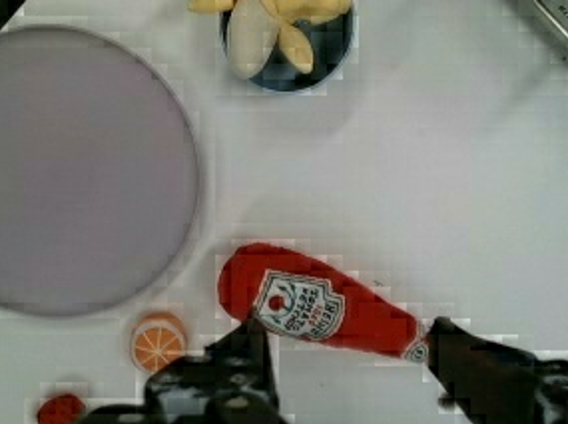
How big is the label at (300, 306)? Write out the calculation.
Physical size ≈ 7.0 cm
Edge pixels: (257, 299), (343, 313)
Size in the image = √((343 − 257)² + (313 − 299)²) = 87 px
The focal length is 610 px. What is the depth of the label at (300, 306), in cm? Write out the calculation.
Depth = focal length × physical size / size in the image = 610 × 7.0 / 87 = 49.1 cm
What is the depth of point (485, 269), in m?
0.545
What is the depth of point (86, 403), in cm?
53.7
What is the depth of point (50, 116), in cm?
51.9
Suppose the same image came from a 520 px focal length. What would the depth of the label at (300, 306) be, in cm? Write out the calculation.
Depth = focal length × physical size / size in the image = 520 × 7.0 / 87 = 41.8 cm
